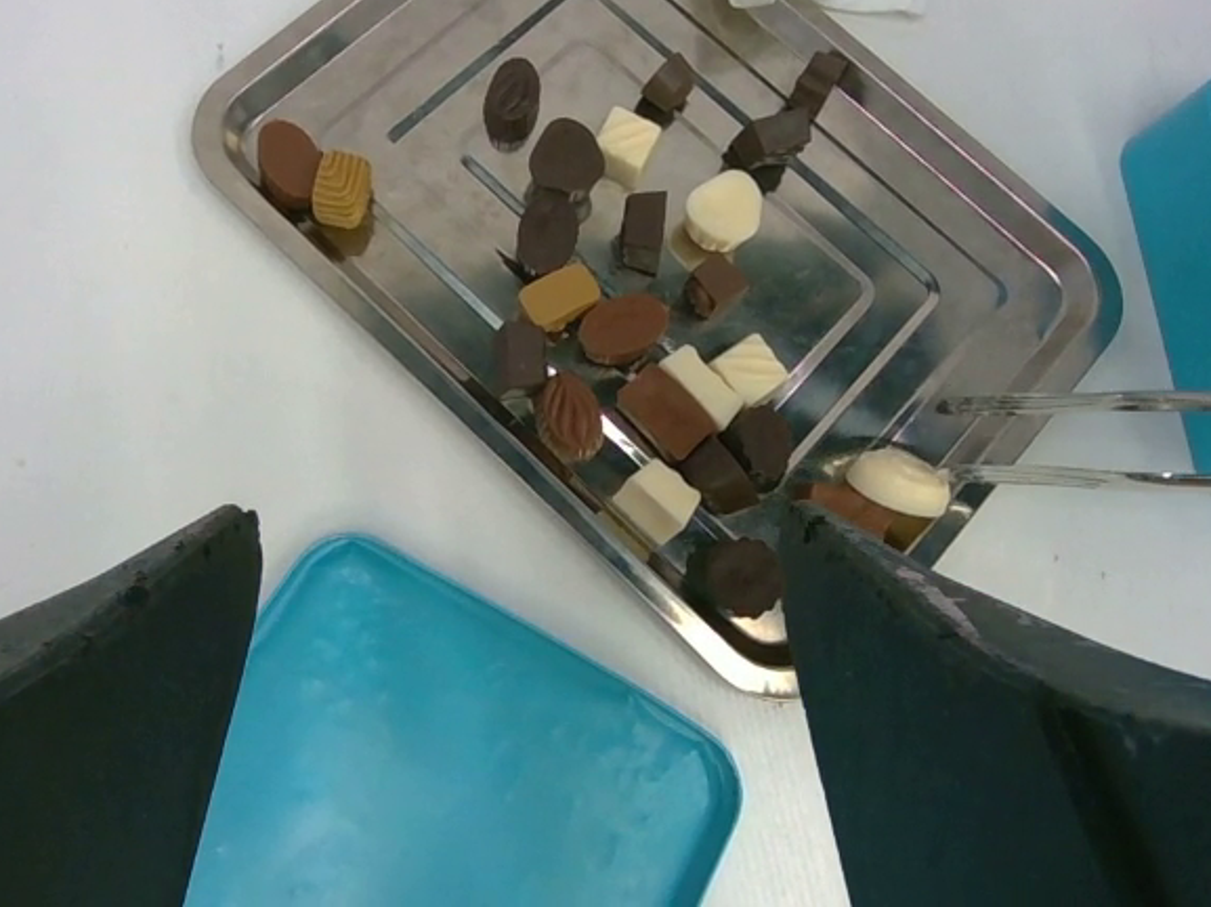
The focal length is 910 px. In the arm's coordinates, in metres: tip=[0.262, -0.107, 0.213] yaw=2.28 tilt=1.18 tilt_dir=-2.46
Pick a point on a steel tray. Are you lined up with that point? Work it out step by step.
Steel tray: pixel (930, 292)
Where the gripper would land if it went straight down: (483, 612)
Gap right in the picture: about 0.196 m
Gap up in the picture: about 0.138 m
Picture right, in the arm's axes = (cos(yaw), sin(yaw)) = (cos(2.28), sin(2.28)) = (-0.651, 0.759)
Picture up, in the arm's axes = (-sin(yaw), cos(yaw)) = (-0.759, -0.651)
Move = gap right * picture right + gap up * picture up = 0.196 * (-0.651, 0.759) + 0.138 * (-0.759, -0.651) = (-0.232, 0.059) m
New position = tip + move = (0.262, -0.107) + (-0.232, 0.059) = (0.030, -0.048) m
Length of the move = sqrt((-0.232)^2 + 0.059^2) = 0.239 m
Lined up (within 0.02 m)? 0.239 >= 0.02, so no
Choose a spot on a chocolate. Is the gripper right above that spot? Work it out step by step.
Chocolate: pixel (511, 97)
Where the gripper would land if it went straight down: (483, 612)
Gap right in the picture: about 0.009 m
Gap up in the picture: about 0.213 m
Picture right, in the arm's axes = (cos(yaw), sin(yaw)) = (cos(2.28), sin(2.28)) = (-0.651, 0.759)
Picture up, in the arm's axes = (-sin(yaw), cos(yaw)) = (-0.759, -0.651)
Move = gap right * picture right + gap up * picture up = 0.009 * (-0.651, 0.759) + 0.213 * (-0.759, -0.651) = (-0.168, -0.132) m
New position = tip + move = (0.262, -0.107) + (-0.168, -0.132) = (0.094, -0.239) m
Length of the move = sqrt((-0.168)^2 + (-0.132)^2) = 0.214 m
Lined up (within 0.02 m)? 0.214 >= 0.02, so no
